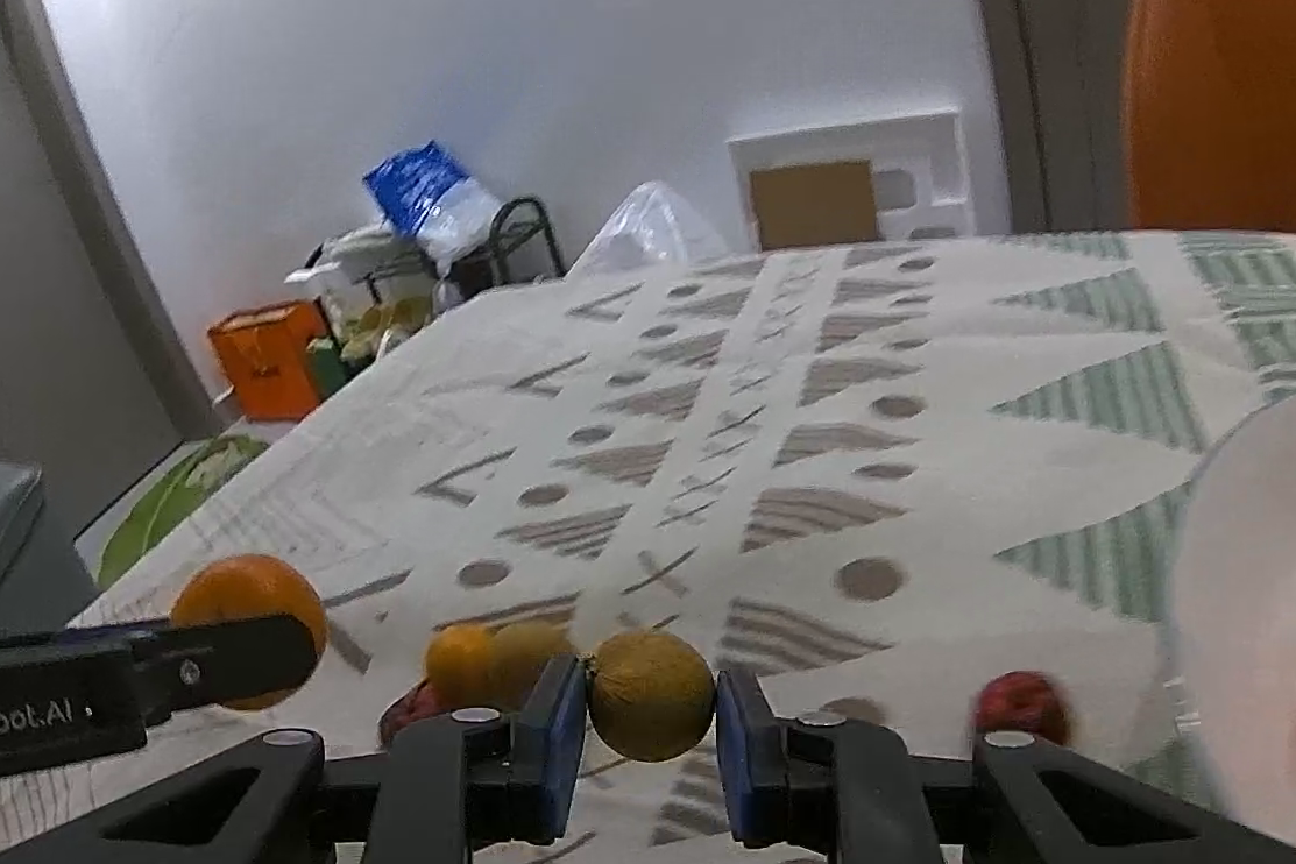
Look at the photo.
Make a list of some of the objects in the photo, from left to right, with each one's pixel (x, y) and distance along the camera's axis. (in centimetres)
orange fruit: [232, 588]; 19.5 cm
orange box: [261, 351]; 235.3 cm
blue plastic package: [425, 195]; 183.2 cm
orange fruit: [459, 659]; 23.7 cm
clear plastic bag: [654, 226]; 161.6 cm
brown cardboard piece: [828, 204]; 160.0 cm
dark red fruit: [1027, 701]; 17.3 cm

